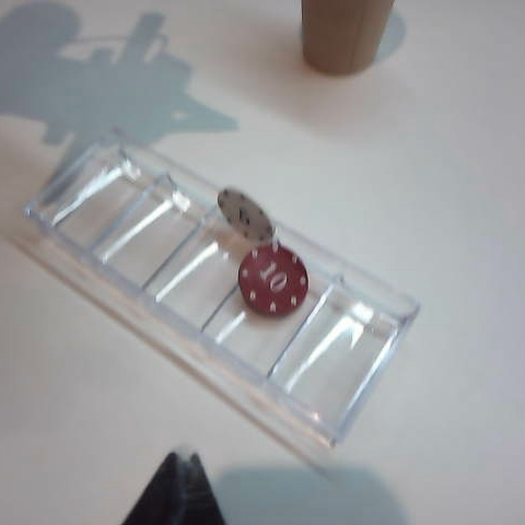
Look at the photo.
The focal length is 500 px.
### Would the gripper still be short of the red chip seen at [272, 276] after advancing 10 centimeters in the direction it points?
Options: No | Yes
Yes

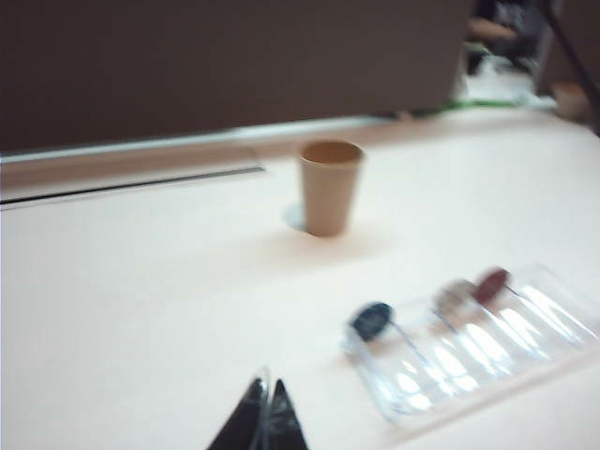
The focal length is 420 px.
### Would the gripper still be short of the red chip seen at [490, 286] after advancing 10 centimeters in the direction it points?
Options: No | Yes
Yes

